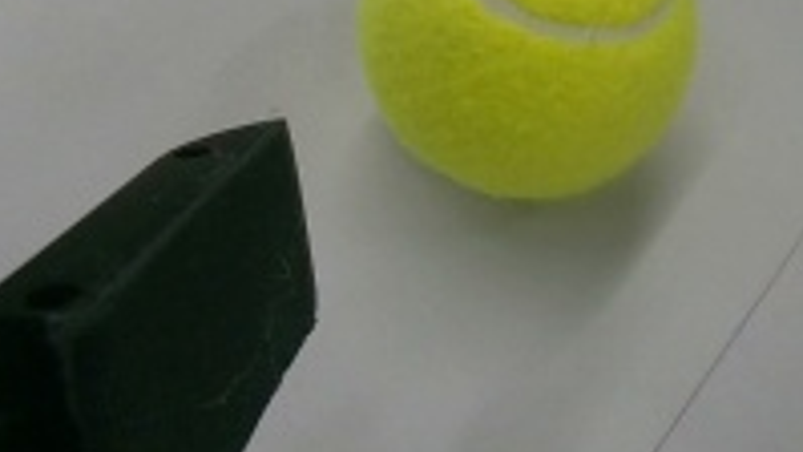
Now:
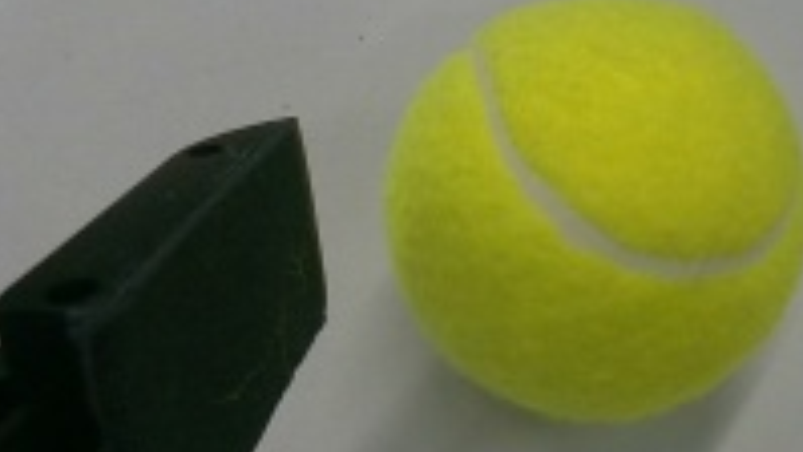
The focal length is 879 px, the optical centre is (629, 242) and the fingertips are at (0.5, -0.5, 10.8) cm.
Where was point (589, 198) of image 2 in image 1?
out of view
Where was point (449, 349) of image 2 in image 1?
[408, 125]
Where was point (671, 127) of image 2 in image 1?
out of view
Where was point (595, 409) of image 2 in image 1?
[525, 173]
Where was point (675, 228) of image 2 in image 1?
out of view
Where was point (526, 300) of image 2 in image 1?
[461, 63]
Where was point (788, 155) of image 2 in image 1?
out of view
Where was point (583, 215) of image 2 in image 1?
out of view
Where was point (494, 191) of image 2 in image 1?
out of view
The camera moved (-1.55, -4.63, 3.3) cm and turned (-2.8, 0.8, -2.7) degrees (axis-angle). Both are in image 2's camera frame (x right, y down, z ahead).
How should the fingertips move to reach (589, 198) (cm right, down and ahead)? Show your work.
Match in image 1: out of view, so can't triangulate
Depth by eye ≈ 11.0 cm
Right of the camera = (x − centre x) × depth / focal length = (589 − 629) × 11.0 / 879 = -0.5 cm
Down from the camera = (y − centre y) × depth / focal length = (198 − 242) × 11.0 / 879 = -0.6 cm
Offset = (right, down, depth) − fingertips = (-0.5, -0.6, 11.0) − (0.5, -0.5, 10.8) = (-1.0, -0.1, 0.2) cm
Would closing now pinch that exact spot? yes
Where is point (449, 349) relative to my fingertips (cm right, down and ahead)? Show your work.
Match in image 1: (408, 125)
Lens distortion: small
With the camera's turn undone = (408, 125) rotated by (2.8, -0.8, 2.7) degrees = (400, 70)
Parallax in y = 70 − 349 = -279 px
Pixels from centre = 70 − 242 = -172 px
Depth = (focal length × move down − pixels from centre × move ahead) / parallax = (879 × (-4.63) − (-172) × 3.3) / (-279) = (-4069.77 − (-567.6)) / (-279) = -3502.17 / (-279) = 12.6 cm
Right of the camera = (x − centre x) × depth / focal length = (449 − 629) × 12.6 / 879 = -2.6 cm
Down from the camera = (y − centre y) × depth / focal length = (349 − 242) × 12.6 / 879 = 1.5 cm
Offset = (right, down, depth) − fingertips = (-2.6, 1.5, 12.6) − (0.5, -0.5, 10.8) = (-3.1, 2.0, 1.8) cm
Would closing now pinch that exact spot? no
